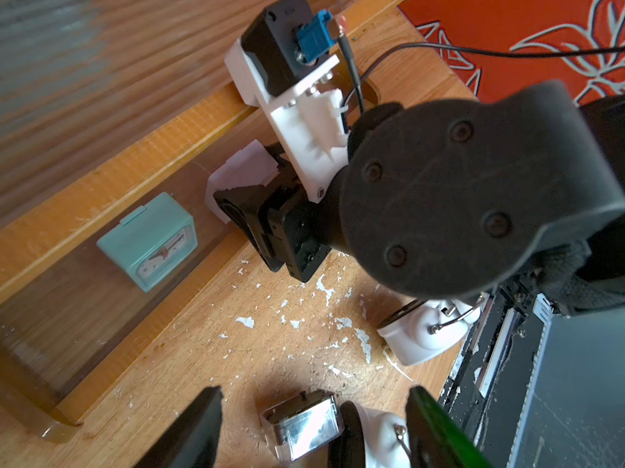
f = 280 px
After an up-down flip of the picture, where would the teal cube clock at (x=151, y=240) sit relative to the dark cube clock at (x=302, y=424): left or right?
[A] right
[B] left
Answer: B
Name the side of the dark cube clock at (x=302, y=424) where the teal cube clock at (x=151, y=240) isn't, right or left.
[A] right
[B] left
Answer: A
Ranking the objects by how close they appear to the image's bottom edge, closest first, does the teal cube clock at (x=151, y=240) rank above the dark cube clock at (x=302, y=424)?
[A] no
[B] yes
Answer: A
